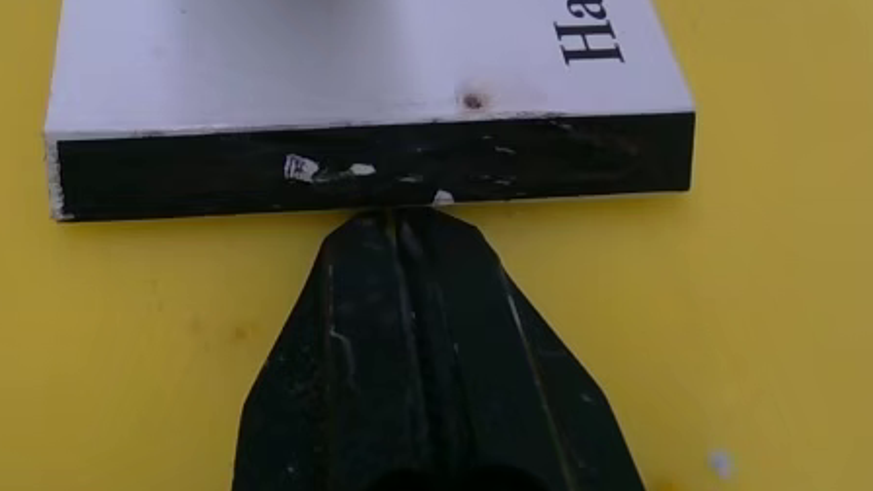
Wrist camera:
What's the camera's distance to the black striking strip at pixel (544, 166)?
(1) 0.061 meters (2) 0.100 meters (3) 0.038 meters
(2)

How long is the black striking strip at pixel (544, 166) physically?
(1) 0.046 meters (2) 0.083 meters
(2)

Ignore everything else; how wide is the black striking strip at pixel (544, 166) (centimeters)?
1.0 centimeters

